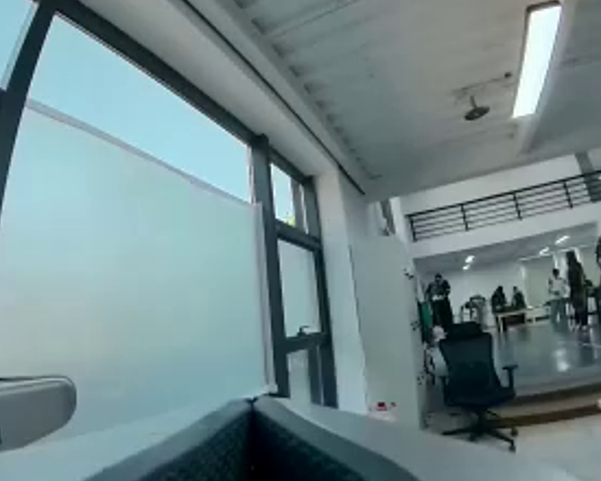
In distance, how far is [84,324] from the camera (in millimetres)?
979

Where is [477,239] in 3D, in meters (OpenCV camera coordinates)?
(2.715, -0.009, 4.848)

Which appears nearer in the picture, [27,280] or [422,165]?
[27,280]

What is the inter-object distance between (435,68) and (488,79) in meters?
0.530

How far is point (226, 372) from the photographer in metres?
1.603

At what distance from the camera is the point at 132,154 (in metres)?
1.329

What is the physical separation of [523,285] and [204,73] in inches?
216.35

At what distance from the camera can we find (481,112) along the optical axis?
85.53 inches

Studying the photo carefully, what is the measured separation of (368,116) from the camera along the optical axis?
9.129 feet

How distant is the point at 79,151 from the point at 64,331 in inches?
26.95

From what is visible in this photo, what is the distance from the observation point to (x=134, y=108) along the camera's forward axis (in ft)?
4.642

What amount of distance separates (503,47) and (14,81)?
110.89 inches

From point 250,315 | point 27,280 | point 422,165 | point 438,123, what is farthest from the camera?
point 422,165

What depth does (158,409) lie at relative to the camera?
3.870 feet

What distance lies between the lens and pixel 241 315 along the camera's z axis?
183.0 cm

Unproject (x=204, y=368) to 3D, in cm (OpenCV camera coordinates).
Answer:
(-44.7, 61.6, 147.1)

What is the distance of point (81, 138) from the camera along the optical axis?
3.605 ft

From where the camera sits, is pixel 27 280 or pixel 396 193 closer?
pixel 27 280

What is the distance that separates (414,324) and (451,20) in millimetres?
2285

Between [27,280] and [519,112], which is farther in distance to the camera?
[519,112]

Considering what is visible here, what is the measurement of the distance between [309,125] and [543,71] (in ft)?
5.490

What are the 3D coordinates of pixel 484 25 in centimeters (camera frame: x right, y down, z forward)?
(122.3, -136.4, 180.2)

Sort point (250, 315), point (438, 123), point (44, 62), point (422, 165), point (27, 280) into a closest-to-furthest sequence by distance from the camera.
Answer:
point (27, 280)
point (44, 62)
point (250, 315)
point (438, 123)
point (422, 165)
